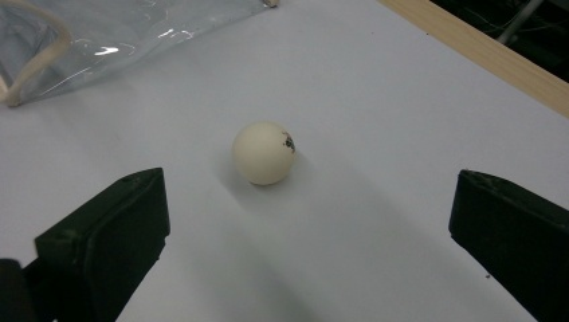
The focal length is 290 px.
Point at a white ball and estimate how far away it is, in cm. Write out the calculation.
Pixel: (263, 150)
Edge pixels: (232, 153), (294, 153)
Span in pixels = 294 - 232 = 62 px
True span ≈ 3.7 cm
Distance = focal length × true span / span in pixels = 290 × 3.7 / 62 = 17.3 cm
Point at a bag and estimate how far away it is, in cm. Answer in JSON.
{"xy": [141, 28], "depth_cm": 26.2}
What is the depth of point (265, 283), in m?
0.163
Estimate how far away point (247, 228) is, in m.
0.179
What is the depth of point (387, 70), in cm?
26.4
